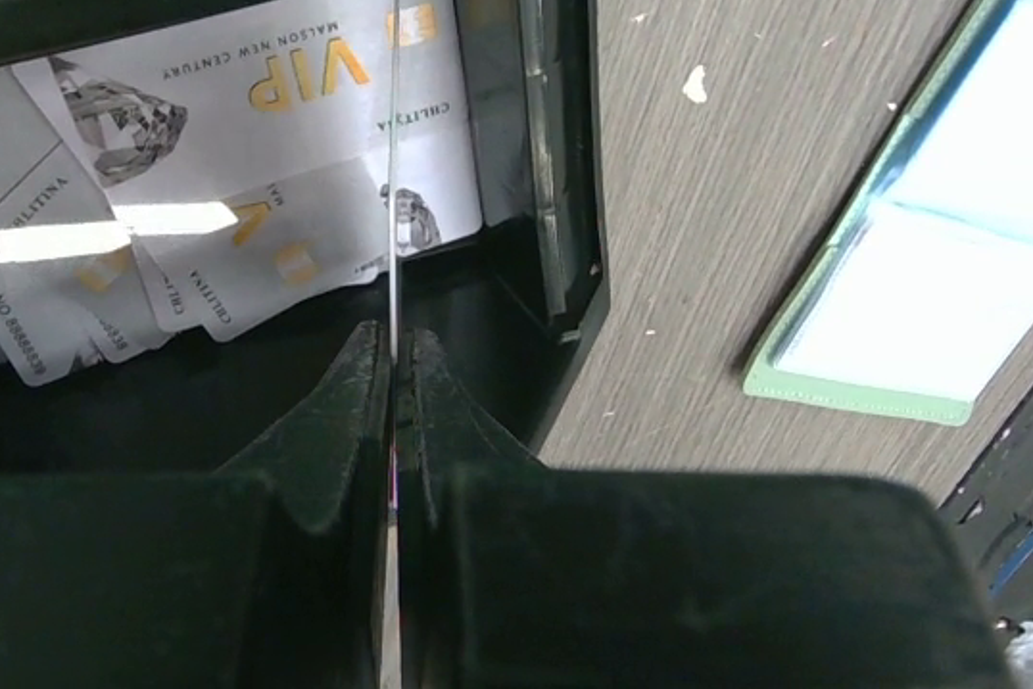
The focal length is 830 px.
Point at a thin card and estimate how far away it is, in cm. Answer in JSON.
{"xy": [208, 106], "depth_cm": 17.5}
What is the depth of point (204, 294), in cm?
19.9
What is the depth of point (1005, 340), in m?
0.29
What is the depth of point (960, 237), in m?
0.26
